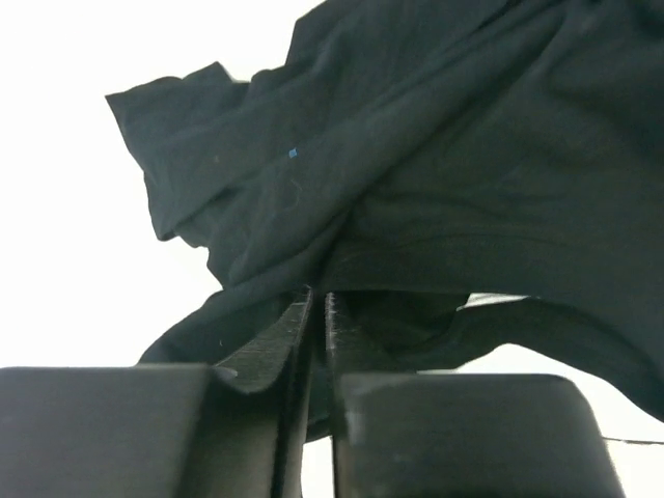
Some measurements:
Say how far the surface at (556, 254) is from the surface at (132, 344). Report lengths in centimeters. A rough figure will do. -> 31 cm
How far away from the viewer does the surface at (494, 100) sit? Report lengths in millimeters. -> 191 mm
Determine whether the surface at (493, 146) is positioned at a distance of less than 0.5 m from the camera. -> yep
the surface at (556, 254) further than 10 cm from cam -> yep
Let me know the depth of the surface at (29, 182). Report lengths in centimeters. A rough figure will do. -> 33 cm
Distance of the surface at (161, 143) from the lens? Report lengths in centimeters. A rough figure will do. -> 24 cm
